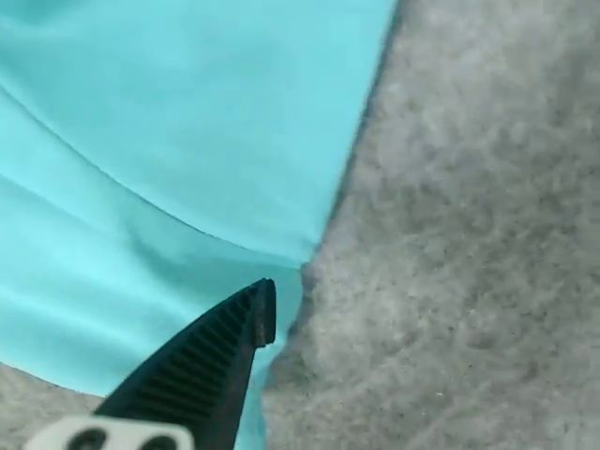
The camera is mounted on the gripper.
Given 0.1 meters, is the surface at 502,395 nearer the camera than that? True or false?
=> false
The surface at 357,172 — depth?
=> 15 centimeters
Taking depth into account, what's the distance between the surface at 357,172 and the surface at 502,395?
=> 13 centimeters
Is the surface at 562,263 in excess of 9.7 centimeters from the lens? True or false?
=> true
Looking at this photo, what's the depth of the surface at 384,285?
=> 17 centimeters
